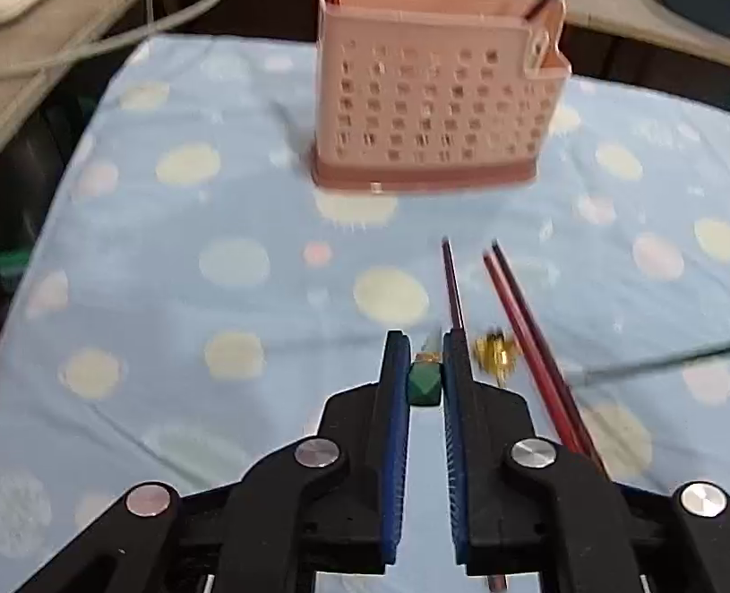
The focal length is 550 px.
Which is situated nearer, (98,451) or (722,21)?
(98,451)

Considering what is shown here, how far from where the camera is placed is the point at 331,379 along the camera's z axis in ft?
1.043

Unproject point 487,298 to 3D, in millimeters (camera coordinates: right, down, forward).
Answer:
(81, 2, 361)

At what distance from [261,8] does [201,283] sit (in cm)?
58.8

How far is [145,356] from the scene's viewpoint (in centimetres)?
31.3

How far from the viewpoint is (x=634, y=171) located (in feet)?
1.511

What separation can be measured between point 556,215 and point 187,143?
31.0 centimetres

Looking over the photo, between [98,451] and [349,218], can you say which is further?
[349,218]

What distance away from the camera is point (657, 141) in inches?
19.66

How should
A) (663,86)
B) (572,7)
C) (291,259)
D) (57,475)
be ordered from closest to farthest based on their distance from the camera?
1. (57,475)
2. (291,259)
3. (572,7)
4. (663,86)

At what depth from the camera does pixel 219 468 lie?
27.7 centimetres

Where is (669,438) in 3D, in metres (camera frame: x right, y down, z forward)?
(0.184, 0.096, 0.299)

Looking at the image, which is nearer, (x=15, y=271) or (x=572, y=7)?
(x=15, y=271)

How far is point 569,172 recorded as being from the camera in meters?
0.451

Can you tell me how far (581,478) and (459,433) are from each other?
0.023 metres

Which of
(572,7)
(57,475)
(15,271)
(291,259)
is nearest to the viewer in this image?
(57,475)

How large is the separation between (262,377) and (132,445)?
0.284ft

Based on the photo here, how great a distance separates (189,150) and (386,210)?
17.3 centimetres

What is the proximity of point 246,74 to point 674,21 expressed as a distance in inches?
26.44

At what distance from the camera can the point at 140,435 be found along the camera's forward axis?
282 millimetres

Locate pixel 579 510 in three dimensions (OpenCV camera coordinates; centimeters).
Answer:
(2.7, 2.9, 6.5)

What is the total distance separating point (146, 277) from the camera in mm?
348

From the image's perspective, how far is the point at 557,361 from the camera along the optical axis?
0.332 metres
